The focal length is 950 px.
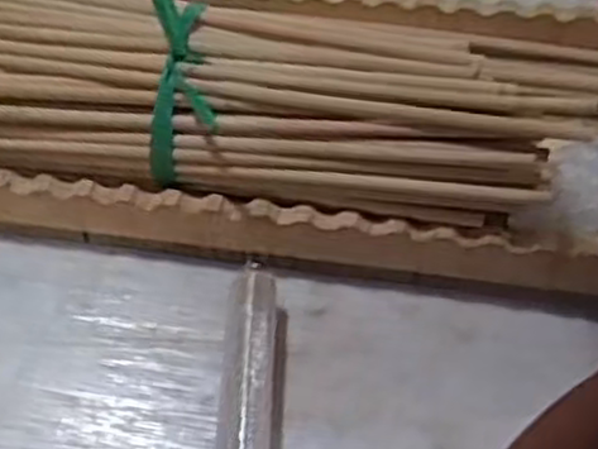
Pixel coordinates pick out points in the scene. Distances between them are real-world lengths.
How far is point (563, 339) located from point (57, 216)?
0.476m

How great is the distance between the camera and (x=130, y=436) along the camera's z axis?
780 millimetres

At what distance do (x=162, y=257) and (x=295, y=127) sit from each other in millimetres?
186

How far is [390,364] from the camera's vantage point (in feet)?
2.741

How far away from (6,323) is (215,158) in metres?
0.246

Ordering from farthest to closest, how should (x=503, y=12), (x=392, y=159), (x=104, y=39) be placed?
(x=503, y=12), (x=104, y=39), (x=392, y=159)

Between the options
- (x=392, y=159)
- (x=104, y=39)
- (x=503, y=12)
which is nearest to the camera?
(x=392, y=159)

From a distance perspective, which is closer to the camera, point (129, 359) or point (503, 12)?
point (129, 359)

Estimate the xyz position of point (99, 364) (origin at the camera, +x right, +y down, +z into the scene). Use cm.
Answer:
(-17.6, 12.4, 82.7)

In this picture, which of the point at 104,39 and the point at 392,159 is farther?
the point at 104,39

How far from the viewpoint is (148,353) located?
2.744 feet

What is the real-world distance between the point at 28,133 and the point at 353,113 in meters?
0.308

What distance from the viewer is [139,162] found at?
874 millimetres

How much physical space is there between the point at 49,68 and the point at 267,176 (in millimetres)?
234

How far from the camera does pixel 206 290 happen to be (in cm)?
89.0

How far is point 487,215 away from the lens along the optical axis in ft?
2.727

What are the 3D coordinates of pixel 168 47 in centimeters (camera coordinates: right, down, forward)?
(-12.0, -16.3, 87.2)

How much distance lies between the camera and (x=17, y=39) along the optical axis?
914mm

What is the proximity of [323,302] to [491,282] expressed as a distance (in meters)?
0.153

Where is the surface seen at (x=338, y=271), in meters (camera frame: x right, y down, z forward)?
(0.036, 0.044, 0.887)

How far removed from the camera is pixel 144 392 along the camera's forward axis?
2.650 ft

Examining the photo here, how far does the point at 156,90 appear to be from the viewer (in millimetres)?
860

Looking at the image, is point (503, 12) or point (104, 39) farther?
point (503, 12)
